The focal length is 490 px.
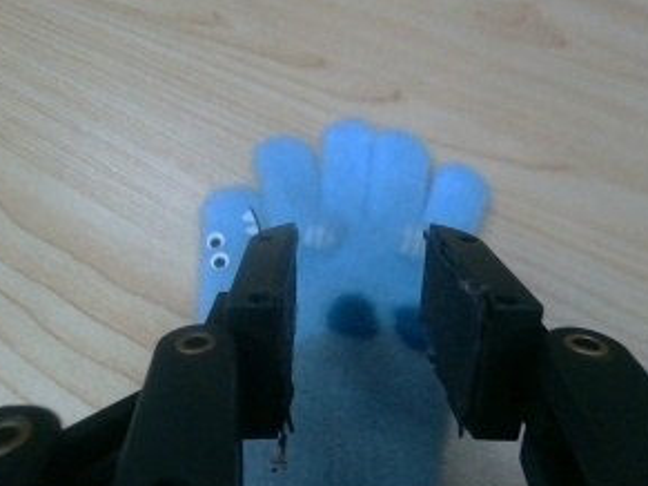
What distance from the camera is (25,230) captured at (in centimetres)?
15.1

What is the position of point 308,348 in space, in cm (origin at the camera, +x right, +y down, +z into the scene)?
(-0.4, 2.7, 12.4)

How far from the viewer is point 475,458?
0.12 metres

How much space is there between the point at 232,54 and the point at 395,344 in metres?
0.13

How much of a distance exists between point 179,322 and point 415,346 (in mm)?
67

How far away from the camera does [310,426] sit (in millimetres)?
114

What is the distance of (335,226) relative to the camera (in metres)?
0.14

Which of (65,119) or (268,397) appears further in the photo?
(65,119)

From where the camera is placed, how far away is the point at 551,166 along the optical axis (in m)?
0.17

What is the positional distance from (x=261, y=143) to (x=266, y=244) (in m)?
0.08

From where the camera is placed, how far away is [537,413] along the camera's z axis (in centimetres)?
6.9

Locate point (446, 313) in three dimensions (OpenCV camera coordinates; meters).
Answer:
(0.022, 0.013, 0.088)

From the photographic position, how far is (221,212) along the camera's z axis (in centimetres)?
14.6

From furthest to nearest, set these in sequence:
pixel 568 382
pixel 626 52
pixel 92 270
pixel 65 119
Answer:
pixel 626 52, pixel 65 119, pixel 92 270, pixel 568 382

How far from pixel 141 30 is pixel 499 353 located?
0.622 feet

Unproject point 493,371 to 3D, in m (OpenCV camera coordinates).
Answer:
(0.026, 0.020, 0.074)

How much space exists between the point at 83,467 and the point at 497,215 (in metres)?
0.14

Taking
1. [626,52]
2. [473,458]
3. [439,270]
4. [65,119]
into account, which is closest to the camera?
[439,270]

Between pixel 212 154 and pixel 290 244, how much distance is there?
0.274 feet

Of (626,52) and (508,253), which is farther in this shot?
(626,52)

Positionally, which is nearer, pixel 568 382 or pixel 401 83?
pixel 568 382

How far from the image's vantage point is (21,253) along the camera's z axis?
0.482 feet

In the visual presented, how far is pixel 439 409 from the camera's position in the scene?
0.387 ft
